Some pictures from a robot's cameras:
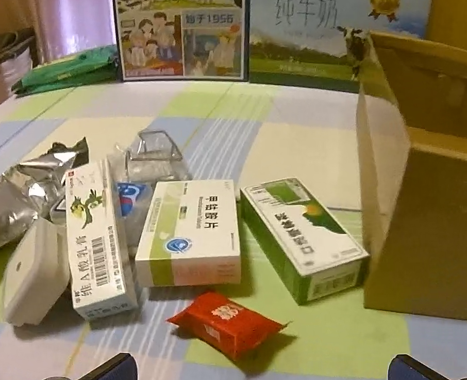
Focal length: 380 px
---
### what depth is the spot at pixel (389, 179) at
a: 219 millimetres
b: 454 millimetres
a

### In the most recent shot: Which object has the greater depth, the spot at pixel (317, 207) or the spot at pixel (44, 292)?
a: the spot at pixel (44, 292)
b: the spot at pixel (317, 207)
b

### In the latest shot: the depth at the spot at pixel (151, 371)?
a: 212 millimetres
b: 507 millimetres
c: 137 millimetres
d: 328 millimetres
a

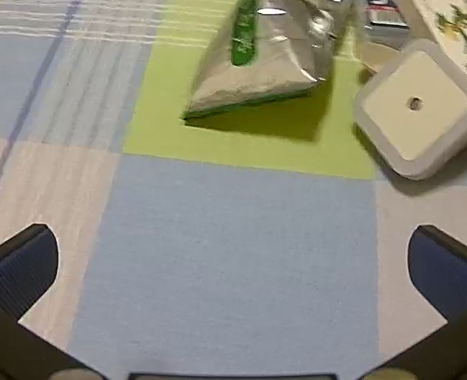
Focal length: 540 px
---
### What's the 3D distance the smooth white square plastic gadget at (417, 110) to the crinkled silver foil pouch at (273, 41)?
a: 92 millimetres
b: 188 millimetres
a

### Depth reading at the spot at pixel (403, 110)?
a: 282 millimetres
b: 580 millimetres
a

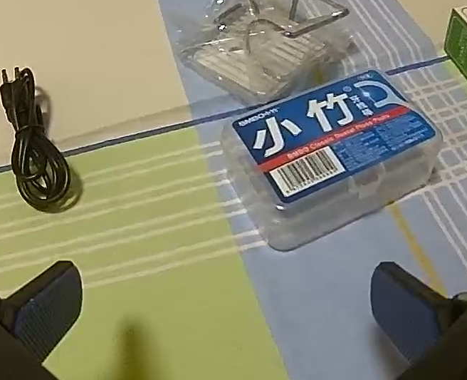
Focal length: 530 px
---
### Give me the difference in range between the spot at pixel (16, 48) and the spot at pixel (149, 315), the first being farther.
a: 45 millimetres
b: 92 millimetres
b

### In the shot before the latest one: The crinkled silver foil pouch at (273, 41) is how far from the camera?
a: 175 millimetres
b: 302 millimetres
b

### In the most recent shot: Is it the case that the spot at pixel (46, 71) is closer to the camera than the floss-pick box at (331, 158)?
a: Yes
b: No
b

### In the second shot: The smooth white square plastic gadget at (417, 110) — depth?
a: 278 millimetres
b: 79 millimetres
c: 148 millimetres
a

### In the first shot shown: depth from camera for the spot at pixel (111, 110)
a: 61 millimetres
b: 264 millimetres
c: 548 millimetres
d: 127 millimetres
c

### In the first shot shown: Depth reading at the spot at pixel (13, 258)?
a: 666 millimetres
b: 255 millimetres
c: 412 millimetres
b

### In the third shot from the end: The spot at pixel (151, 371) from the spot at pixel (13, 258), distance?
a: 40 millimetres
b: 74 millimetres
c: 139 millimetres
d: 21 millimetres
c

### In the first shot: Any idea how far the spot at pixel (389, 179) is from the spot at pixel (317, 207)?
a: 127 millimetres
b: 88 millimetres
b

